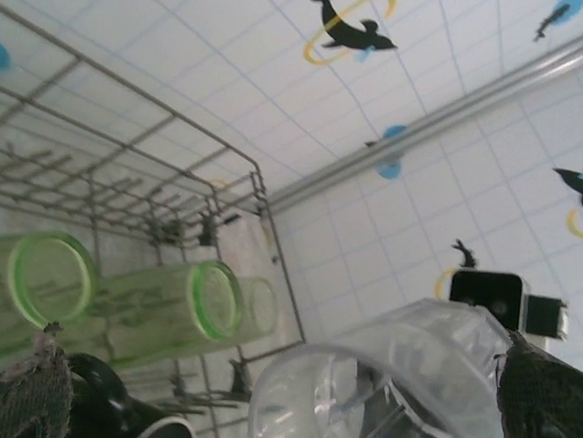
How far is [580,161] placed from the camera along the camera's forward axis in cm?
74.6

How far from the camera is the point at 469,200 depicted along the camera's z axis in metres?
0.810

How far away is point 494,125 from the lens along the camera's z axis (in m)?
0.812

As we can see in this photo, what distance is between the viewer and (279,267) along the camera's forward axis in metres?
0.893

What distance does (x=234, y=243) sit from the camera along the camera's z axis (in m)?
0.775

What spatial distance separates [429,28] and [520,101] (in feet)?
0.971

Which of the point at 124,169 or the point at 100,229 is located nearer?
the point at 100,229

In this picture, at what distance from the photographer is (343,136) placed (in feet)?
2.656

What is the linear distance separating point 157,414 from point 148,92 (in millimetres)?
387

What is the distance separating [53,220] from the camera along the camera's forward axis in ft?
1.486

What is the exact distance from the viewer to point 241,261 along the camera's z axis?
2.521ft

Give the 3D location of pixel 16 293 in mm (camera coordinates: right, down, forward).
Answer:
(-153, 41, 245)

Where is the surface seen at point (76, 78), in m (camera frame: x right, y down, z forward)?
(-0.239, -0.156, 0.489)

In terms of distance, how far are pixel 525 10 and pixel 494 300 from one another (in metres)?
0.549

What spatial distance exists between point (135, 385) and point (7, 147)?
271 mm

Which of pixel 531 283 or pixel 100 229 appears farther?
pixel 531 283

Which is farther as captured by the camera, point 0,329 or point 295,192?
point 295,192

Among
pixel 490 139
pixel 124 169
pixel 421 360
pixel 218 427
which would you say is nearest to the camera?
pixel 421 360

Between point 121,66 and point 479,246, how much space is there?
25.06 inches

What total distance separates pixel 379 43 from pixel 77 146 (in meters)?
0.412

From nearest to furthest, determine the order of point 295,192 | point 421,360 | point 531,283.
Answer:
point 421,360 < point 531,283 < point 295,192

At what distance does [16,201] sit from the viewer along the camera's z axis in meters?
0.423

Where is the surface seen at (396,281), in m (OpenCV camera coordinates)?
(0.195, 0.115, 0.844)
